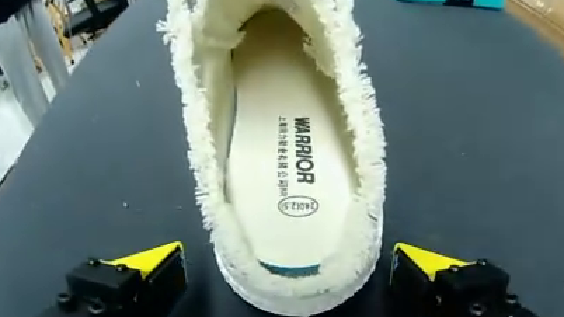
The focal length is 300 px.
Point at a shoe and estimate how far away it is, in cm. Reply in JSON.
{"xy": [316, 183], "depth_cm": 13.8}
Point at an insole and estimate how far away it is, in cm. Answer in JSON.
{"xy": [288, 187], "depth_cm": 13.7}
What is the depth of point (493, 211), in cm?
14.1
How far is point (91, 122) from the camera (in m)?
0.226
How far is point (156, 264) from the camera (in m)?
0.085
